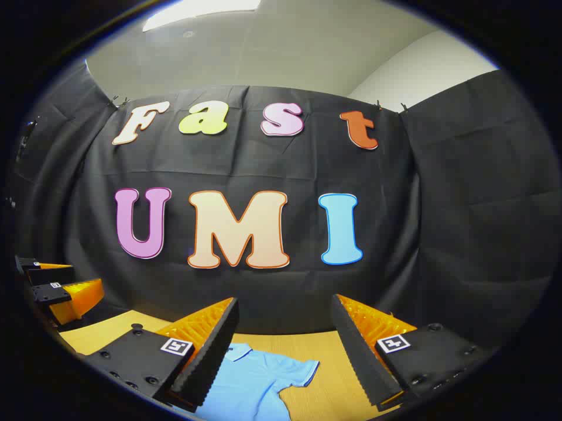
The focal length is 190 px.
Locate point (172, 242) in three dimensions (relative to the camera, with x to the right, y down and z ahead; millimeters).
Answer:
(-334, 108, 496)

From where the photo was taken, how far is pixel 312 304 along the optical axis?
49.1 centimetres

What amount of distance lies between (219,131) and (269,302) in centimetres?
62.0

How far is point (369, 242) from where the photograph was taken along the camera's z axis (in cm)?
53.1

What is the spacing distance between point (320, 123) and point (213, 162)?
380mm

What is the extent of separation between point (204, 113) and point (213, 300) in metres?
0.698

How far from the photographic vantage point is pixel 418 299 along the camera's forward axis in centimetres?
47.6

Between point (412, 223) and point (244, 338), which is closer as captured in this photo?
point (244, 338)

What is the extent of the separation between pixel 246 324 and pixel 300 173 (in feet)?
1.789

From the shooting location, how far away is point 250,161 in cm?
52.7

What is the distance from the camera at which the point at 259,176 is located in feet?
1.709

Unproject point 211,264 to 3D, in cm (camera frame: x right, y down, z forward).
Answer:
(-20.2, 17.4, 49.4)

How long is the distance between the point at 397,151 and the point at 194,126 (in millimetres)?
726

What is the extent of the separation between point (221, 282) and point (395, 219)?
0.599 m

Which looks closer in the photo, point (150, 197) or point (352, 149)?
point (150, 197)

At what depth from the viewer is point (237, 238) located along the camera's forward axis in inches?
19.71

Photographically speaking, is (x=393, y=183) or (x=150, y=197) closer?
(x=150, y=197)

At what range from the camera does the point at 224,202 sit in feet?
1.665

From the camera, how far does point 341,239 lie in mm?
519

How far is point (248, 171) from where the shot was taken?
52.2cm

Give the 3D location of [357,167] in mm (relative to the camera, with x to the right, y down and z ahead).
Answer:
(242, -157, 547)
